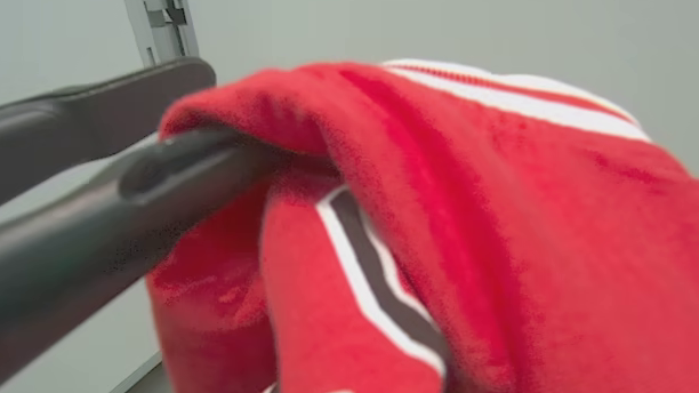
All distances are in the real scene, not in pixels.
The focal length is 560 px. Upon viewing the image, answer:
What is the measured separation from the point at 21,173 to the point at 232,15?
646mm

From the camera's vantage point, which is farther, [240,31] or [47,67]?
[240,31]

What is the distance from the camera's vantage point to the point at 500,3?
57.2cm

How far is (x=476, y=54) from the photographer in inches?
23.70

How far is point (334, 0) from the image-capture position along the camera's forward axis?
659mm

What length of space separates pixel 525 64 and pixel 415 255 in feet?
1.773

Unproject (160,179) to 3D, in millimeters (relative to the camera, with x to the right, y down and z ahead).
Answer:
(-32, -3, 97)

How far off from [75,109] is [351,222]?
0.078 metres

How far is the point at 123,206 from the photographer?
9.3 cm

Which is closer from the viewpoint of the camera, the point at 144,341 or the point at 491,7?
the point at 491,7

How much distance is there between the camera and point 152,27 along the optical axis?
0.750 metres

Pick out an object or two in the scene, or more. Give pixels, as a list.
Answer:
- clothing (562, 312)

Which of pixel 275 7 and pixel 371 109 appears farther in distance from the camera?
pixel 275 7

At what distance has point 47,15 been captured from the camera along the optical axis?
1.935ft

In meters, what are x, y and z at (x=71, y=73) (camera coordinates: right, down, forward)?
(-0.299, -0.131, 0.617)

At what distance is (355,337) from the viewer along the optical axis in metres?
0.077

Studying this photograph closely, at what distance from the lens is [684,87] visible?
520 mm
